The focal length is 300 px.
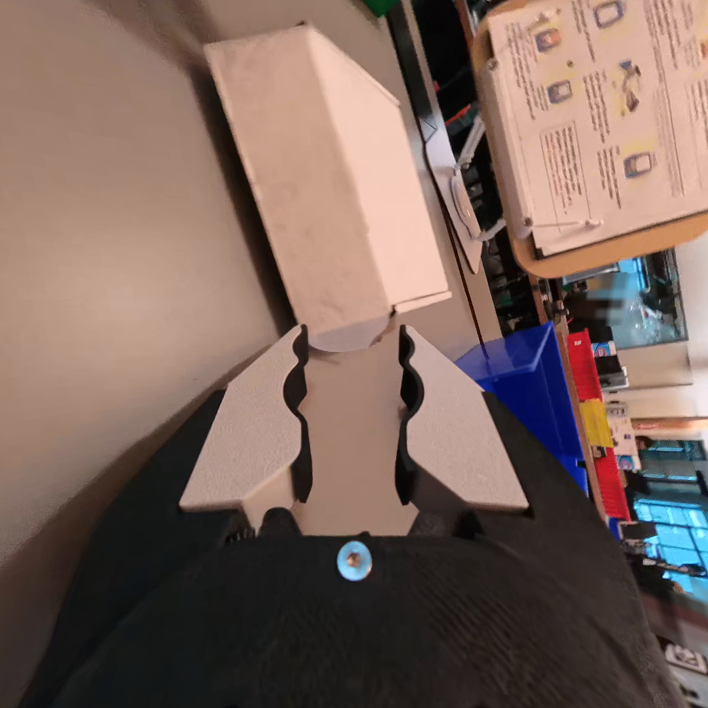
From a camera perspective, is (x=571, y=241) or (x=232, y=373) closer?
(x=232, y=373)

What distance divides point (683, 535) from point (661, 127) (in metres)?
7.488

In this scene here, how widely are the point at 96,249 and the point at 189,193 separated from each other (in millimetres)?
52

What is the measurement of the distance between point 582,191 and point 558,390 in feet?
0.870

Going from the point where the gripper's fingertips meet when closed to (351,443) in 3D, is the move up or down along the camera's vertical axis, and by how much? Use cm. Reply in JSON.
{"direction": "down", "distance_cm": 7.4}

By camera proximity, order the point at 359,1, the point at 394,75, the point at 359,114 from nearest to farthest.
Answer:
the point at 359,114, the point at 359,1, the point at 394,75

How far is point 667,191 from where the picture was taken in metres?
0.362

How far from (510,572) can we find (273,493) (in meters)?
0.048

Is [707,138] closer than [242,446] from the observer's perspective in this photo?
No

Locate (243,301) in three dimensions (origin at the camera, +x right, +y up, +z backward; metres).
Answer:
(-0.057, 0.027, -0.153)

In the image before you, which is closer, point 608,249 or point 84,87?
point 84,87

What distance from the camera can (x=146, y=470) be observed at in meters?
0.068

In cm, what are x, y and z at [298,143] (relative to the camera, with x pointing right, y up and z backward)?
(-2.8, 10.7, -15.1)

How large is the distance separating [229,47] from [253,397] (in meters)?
0.172

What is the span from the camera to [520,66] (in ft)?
1.201

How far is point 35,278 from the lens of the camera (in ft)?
0.311

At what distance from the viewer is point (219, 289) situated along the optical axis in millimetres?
144

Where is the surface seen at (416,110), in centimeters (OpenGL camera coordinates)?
(9.2, 36.1, -43.9)

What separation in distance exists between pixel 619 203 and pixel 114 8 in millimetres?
500

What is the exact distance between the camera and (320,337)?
0.542 feet

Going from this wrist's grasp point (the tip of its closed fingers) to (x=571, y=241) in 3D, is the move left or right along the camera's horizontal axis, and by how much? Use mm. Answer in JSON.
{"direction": "right", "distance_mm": 280}

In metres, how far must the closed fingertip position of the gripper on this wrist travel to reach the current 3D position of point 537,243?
0.357

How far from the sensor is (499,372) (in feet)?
0.727

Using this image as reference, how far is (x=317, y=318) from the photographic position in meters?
0.162

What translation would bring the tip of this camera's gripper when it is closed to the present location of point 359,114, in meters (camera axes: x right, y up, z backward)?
(0.003, 0.126, -0.022)

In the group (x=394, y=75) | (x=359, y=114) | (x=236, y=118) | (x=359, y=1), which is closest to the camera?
(x=236, y=118)

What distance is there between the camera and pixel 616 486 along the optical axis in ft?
5.438
